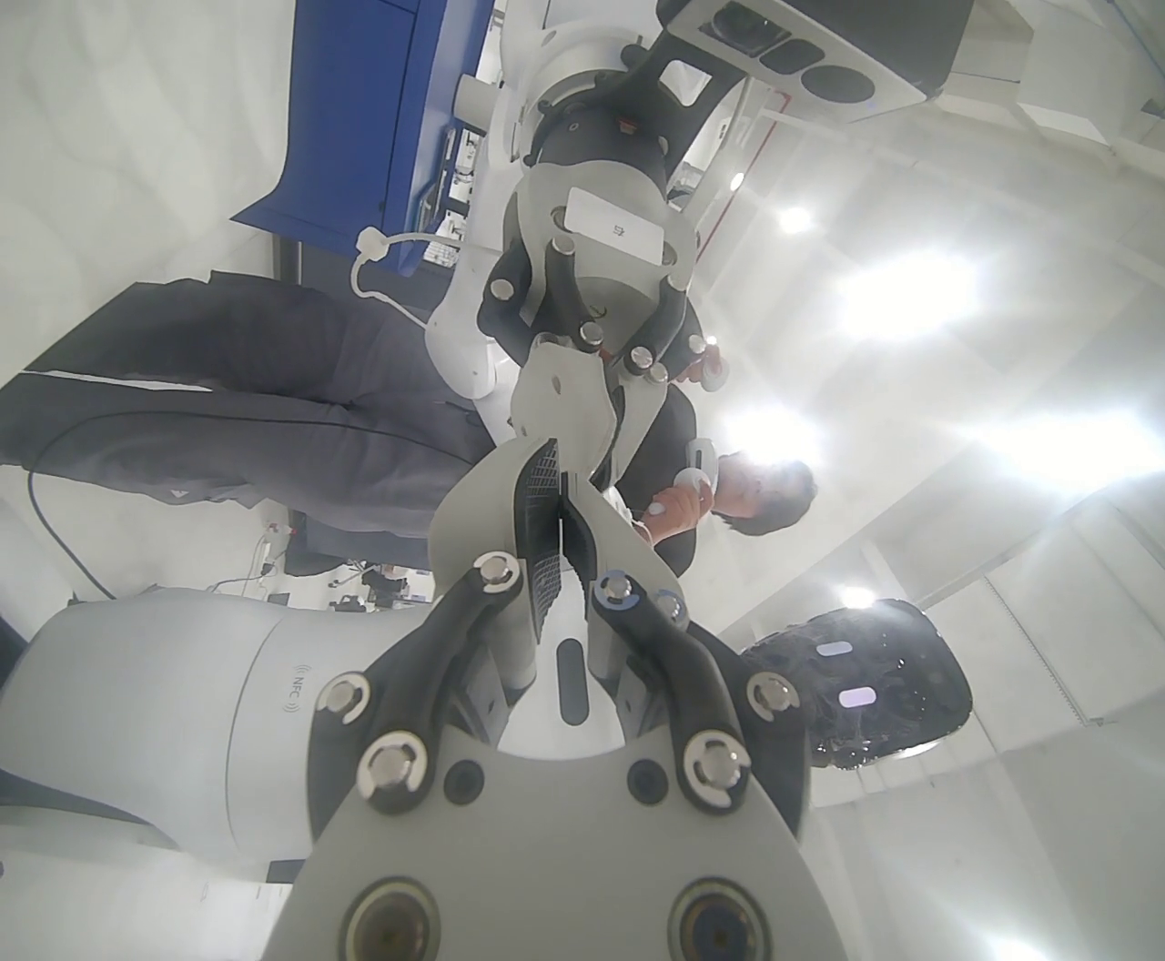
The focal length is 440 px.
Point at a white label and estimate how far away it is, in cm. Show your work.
Position in the image: (596, 218)
Edge pixels: (567, 206), (662, 246)
Size in the image = sqrt((662 - 567)^2 + (246 - 206)^2) = 103 px
Physical size: about 3.8 cm
Distance from the camera = focal length * physical size / size in the image = 440 * 3.8 / 103 = 16.2 cm
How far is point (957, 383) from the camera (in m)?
4.388
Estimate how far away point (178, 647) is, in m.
0.342
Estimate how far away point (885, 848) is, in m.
4.059
